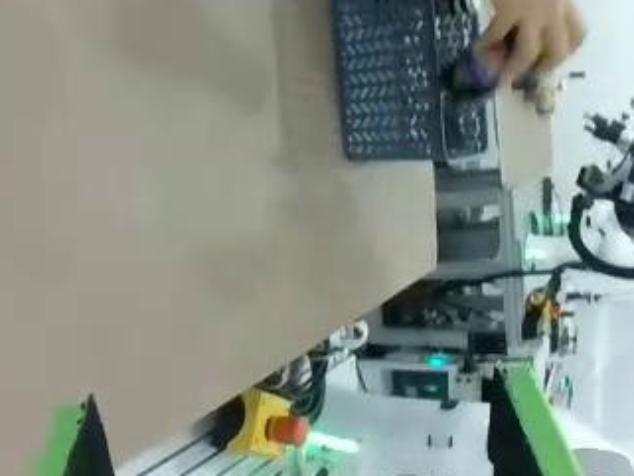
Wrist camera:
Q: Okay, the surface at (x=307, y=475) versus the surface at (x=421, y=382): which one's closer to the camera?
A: surface at (x=307, y=475)
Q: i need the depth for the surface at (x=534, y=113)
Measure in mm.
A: 2862
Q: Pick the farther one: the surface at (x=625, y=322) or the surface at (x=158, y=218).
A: surface at (x=625, y=322)
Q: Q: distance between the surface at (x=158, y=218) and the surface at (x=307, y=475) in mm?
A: 573
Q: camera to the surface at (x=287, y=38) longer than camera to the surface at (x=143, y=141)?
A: Yep.
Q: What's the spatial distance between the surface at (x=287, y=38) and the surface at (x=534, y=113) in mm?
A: 2365
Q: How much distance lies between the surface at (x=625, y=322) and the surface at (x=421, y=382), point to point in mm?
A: 823
